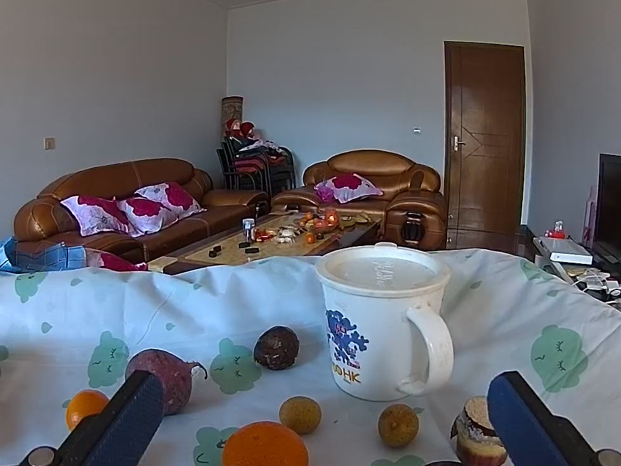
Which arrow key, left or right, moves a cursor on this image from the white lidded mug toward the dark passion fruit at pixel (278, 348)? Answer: left
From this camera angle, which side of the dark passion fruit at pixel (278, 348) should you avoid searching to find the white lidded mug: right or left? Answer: left
